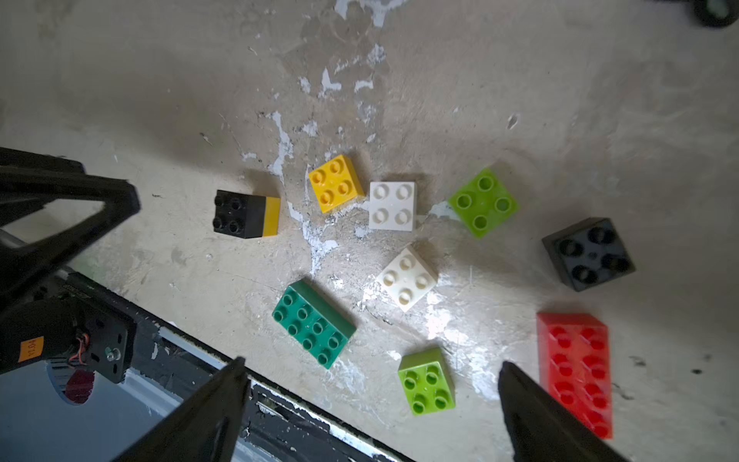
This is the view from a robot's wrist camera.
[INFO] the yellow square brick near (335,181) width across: 3.5 cm
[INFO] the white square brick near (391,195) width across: 3.3 cm
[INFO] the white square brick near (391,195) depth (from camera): 18.4 cm
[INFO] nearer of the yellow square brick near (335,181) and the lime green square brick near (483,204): the lime green square brick
